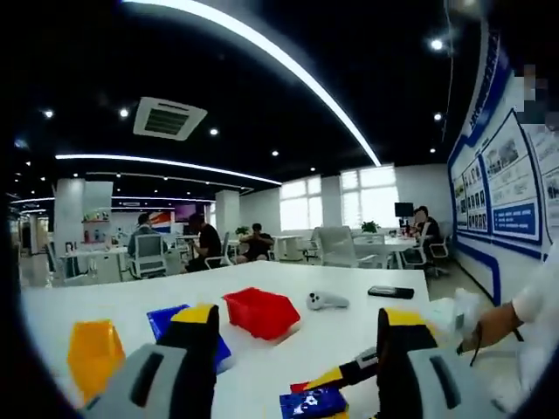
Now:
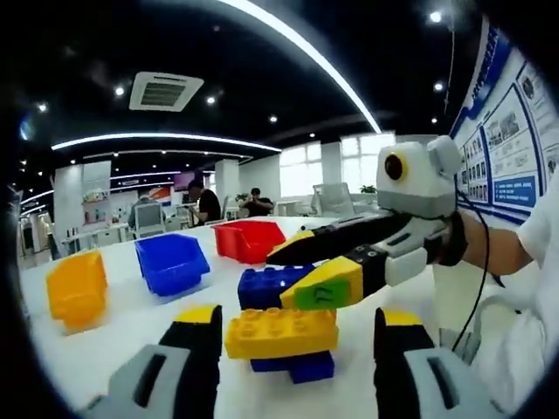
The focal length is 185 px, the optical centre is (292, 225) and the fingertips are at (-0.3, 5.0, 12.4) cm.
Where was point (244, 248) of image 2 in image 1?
[258, 324]
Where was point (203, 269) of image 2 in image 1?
[226, 354]
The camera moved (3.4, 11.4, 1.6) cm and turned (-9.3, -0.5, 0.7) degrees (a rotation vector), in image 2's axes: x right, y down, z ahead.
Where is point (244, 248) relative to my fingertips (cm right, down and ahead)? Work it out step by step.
In image 1: (258, 324)
Lens distortion: too large to triangulate
Estimated depth ≈ 37.4 cm
Right of the camera ≈ -10.0 cm
Down from the camera ≈ 4.7 cm
Offset = (right, down, depth) - fingertips = (-10.0, 4.7, 37.4) - (-0.3, 5.0, 12.4) = (-9.7, -0.3, 25.0) cm
Between the fingers? no
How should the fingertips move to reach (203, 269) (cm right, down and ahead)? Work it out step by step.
In image 1: (226, 354)
Lens distortion: too large to triangulate
Estimated depth ≈ 27.8 cm
Right of the camera ≈ -14.9 cm
Down from the camera ≈ 7.3 cm
Offset = (right, down, depth) - fingertips = (-14.9, 7.3, 27.8) - (-0.3, 5.0, 12.4) = (-14.6, 2.3, 15.4) cm
Between the fingers? no
